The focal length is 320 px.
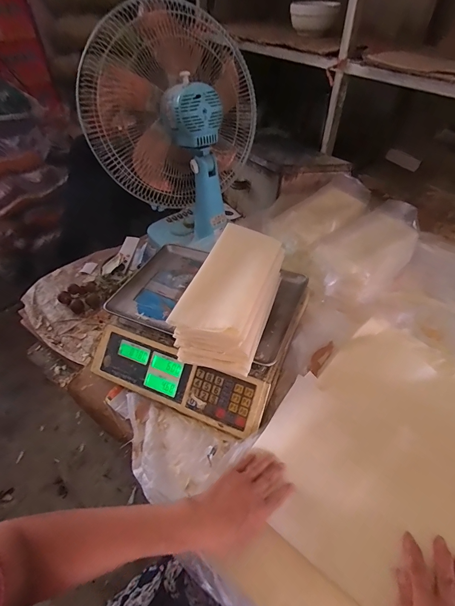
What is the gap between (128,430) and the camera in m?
0.572

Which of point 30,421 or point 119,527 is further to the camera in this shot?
point 30,421

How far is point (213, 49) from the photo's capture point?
0.710m

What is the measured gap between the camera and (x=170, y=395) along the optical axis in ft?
1.806

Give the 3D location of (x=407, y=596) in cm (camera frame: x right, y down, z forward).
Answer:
(20.3, 33.1, 35.9)

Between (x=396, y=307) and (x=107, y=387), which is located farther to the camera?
(x=396, y=307)

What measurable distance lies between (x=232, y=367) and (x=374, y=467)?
255mm

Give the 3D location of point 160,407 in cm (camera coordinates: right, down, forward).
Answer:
(-11.6, 18.3, 55.7)

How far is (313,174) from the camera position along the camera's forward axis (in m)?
0.886

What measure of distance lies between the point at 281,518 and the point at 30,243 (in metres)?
1.435

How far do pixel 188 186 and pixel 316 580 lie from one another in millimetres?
809

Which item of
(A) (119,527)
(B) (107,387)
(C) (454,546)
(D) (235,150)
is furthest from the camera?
(D) (235,150)

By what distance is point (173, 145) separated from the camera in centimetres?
73.1

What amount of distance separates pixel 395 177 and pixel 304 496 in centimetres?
124.3

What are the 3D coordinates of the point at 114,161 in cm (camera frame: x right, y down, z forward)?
(-26.5, -33.3, 74.8)

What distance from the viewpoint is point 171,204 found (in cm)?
83.8

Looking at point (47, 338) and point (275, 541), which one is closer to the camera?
point (275, 541)

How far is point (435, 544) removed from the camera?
16.07 inches

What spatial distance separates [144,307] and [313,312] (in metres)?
0.343

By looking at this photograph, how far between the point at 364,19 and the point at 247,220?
2.846ft

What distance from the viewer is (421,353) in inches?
23.76

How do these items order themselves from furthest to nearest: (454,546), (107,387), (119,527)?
(107,387)
(454,546)
(119,527)

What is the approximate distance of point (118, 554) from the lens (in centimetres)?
34.3
